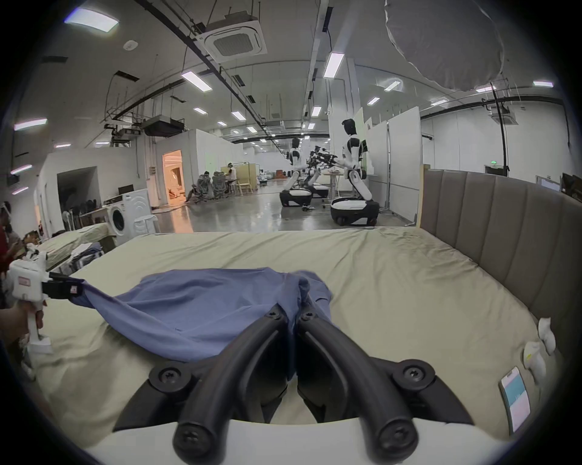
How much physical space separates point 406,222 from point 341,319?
9.010 feet

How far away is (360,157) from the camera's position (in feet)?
7.041

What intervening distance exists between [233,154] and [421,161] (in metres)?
8.528

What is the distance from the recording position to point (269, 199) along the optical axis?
5.444 metres

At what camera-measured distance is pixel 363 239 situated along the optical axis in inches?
29.67

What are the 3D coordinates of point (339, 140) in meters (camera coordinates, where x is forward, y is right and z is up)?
(5.287, 1.681, 3.193)

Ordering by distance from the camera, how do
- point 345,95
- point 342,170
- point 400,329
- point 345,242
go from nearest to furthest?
point 400,329
point 345,242
point 342,170
point 345,95

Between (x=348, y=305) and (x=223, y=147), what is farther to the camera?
(x=223, y=147)

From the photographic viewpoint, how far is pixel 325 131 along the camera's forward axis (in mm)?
7499

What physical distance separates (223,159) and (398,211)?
26.844 feet

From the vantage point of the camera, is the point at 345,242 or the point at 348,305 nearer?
the point at 348,305

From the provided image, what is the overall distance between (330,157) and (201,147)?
6639 mm

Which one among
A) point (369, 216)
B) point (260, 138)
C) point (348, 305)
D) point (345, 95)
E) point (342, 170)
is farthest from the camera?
point (260, 138)

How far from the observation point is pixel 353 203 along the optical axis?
2326 millimetres

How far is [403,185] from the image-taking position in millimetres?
2392

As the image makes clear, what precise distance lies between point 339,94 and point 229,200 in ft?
18.118

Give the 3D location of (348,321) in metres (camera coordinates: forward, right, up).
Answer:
(0.323, 0.123, -0.190)

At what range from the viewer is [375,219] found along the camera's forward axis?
2.333 metres

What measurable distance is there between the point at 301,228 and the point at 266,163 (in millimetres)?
6473

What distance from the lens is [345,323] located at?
0.322 metres

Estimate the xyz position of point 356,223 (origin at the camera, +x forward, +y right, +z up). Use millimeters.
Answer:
(2353, 946, 132)

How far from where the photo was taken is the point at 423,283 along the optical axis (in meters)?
0.397

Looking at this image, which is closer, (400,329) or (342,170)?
(400,329)
